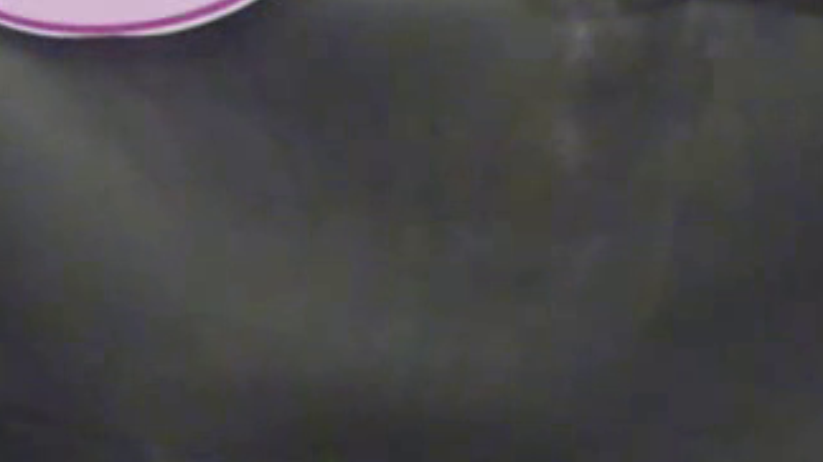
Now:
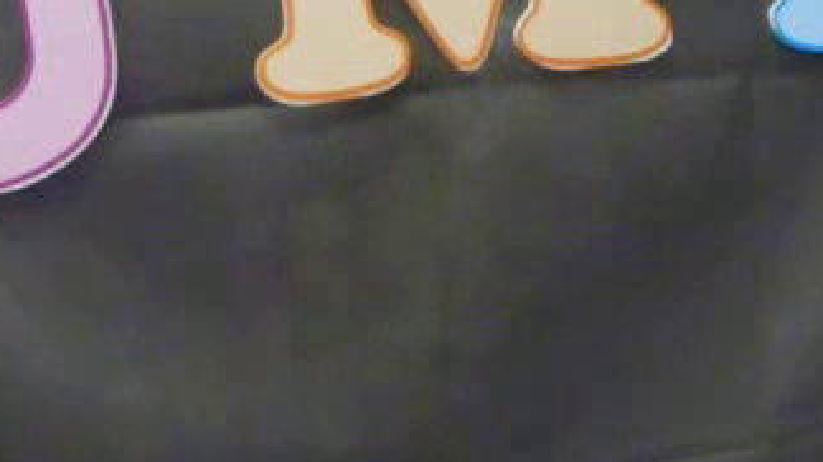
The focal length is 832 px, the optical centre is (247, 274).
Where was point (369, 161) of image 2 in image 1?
[626, 69]
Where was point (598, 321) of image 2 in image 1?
[822, 305]
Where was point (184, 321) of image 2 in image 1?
[355, 233]
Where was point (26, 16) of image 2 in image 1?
out of view
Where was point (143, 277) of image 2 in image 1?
[314, 172]
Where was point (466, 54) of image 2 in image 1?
out of view
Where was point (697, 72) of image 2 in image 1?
out of view
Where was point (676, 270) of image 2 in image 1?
out of view
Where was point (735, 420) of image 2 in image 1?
out of view
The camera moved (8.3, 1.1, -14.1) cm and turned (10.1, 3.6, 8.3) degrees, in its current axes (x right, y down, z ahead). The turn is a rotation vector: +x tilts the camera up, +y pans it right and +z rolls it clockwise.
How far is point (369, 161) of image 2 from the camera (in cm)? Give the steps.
Match in image 1: (626, 69)
Lens distortion: too large to triangulate
Estimated depth ~ 59.1 cm
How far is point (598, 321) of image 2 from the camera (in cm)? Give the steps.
Match in image 1: (822, 305)
Lens distortion: too large to triangulate
Estimated depth ~ 62.1 cm
